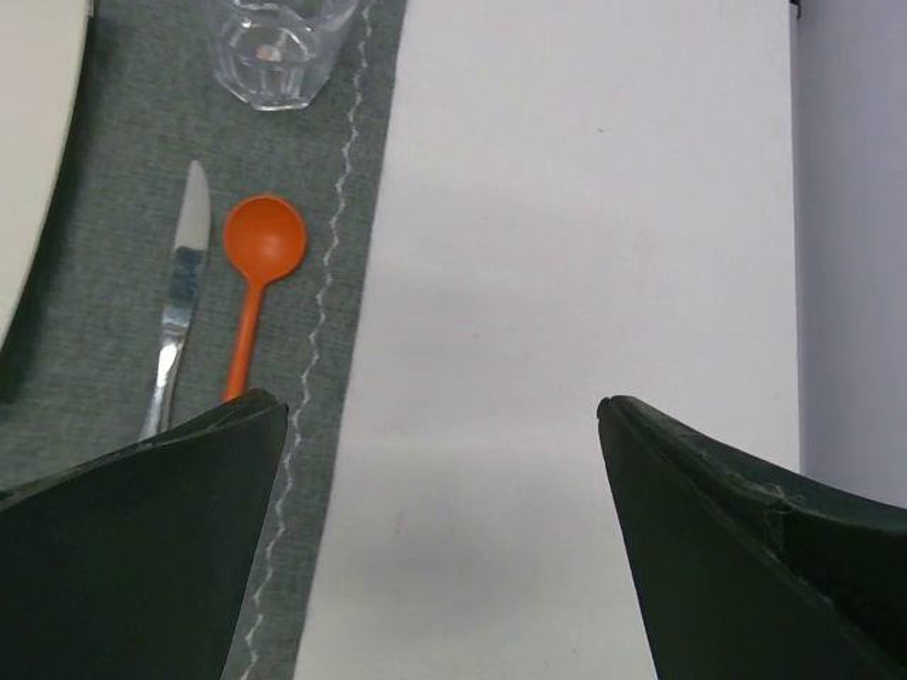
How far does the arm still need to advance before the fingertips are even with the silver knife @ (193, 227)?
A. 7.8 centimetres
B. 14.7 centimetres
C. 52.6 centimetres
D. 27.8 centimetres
B.
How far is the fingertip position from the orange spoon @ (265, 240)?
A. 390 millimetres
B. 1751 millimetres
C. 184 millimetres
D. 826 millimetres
C.
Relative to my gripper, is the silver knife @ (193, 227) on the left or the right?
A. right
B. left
B.
